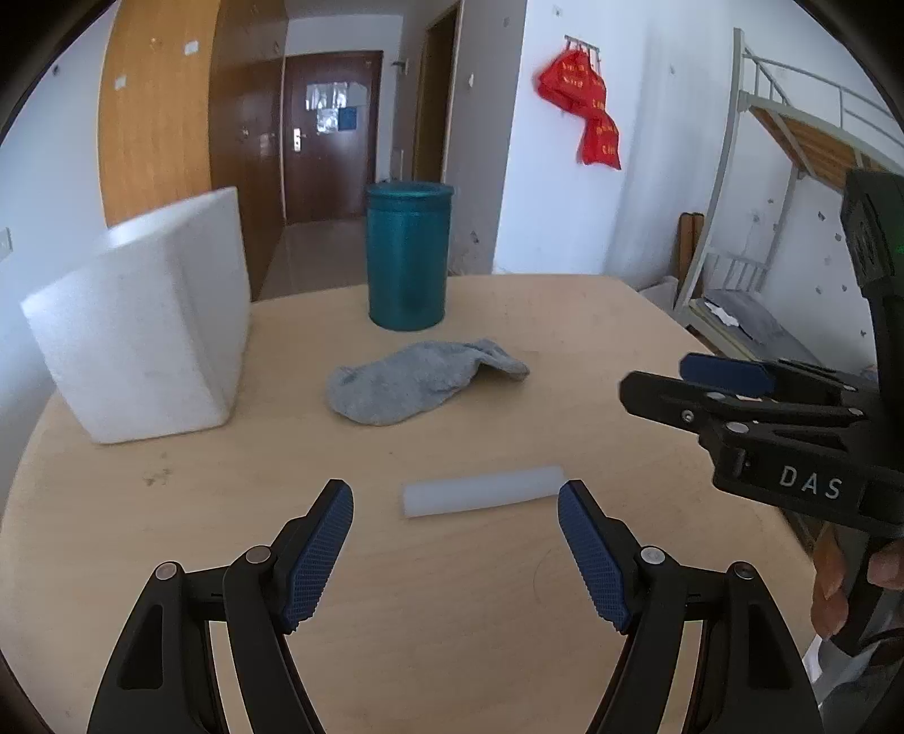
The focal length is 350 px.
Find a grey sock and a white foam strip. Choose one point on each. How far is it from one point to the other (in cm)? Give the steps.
Grey sock: pixel (409, 383), depth ~ 27.3 cm
White foam strip: pixel (491, 490), depth ~ 21.3 cm
Difference across the image ~ 9.0 cm
Depth difference = 27.3 - 21.3 = 6.0 cm
Straight-line distance = sqrt(difference across the image**2 + depth difference**2) = sqrt(9.0**2 + 6.0**2) = 10.8 cm
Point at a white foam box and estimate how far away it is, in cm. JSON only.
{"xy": [158, 353], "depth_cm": 17.3}
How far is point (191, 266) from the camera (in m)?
0.171
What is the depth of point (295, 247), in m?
2.653
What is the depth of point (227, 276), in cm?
24.9
